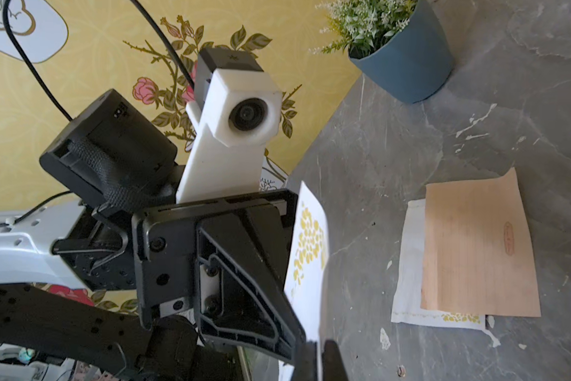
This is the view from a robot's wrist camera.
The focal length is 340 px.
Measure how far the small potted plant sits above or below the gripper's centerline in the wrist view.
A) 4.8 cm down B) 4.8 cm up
B
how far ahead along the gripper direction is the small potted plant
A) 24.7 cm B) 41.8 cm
B
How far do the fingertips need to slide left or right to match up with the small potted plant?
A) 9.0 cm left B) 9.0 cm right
B
